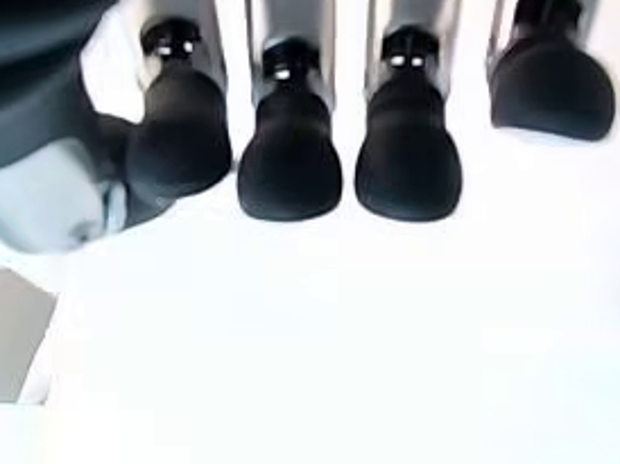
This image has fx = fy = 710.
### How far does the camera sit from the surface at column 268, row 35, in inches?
5.7 in, roughly.

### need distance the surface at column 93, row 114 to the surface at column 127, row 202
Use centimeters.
Approximately 2.7 cm.

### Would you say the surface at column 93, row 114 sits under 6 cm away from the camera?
No

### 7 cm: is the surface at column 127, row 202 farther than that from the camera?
Yes

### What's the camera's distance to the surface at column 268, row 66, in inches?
Somewhere near 5.9 in.

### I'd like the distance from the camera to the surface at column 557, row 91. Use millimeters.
That's 131 mm.

